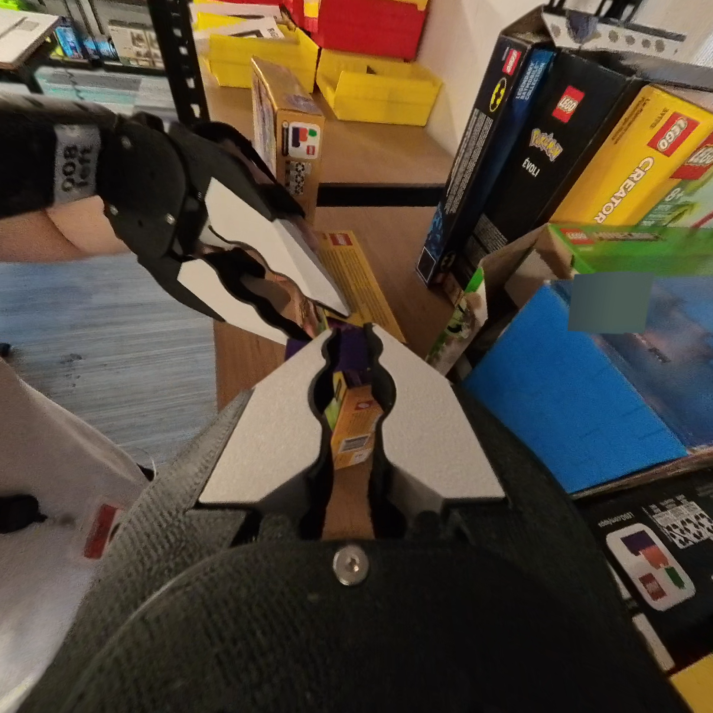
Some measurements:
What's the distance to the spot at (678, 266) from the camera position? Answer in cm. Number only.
21.4
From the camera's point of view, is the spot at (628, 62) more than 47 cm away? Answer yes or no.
No.
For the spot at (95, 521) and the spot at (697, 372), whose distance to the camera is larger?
spot at (95, 521)
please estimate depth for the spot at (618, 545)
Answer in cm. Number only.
16.3
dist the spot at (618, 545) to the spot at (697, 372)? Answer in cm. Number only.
10.3
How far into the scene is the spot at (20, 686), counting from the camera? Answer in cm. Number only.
23.0
